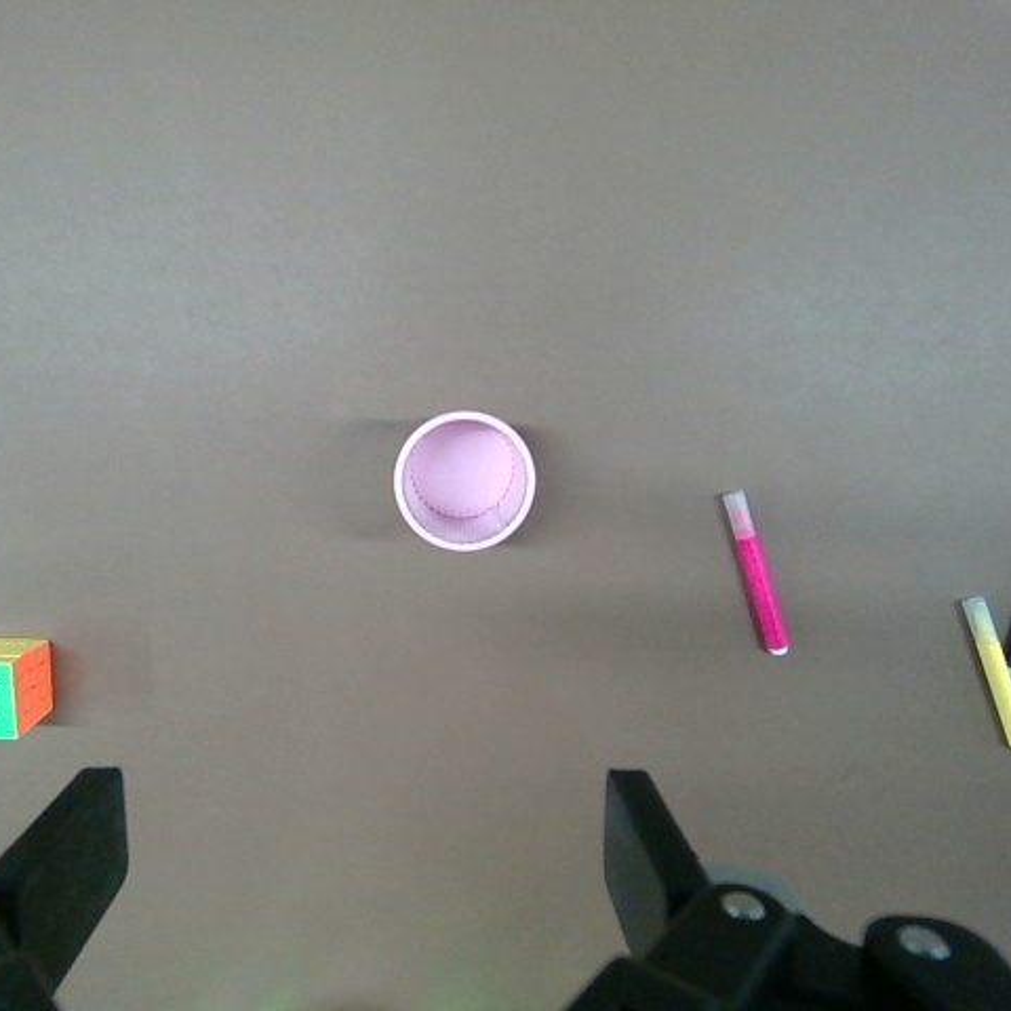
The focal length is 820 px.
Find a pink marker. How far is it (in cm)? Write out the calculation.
Location: (736, 504)
Edges: (733, 494), (779, 654)
Apparent size = sqrt((779 - 733)^2 + (654 - 494)^2) = 166 px
Physical size ≈ 12.9 cm
Depth = focal length * physical size / apparent size = 820 * 12.9 / 166 = 63.7 cm
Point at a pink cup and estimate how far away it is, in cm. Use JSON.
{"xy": [464, 479], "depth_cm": 61.5}
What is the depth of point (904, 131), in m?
0.571
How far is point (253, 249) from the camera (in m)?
0.598
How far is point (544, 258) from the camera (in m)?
0.592
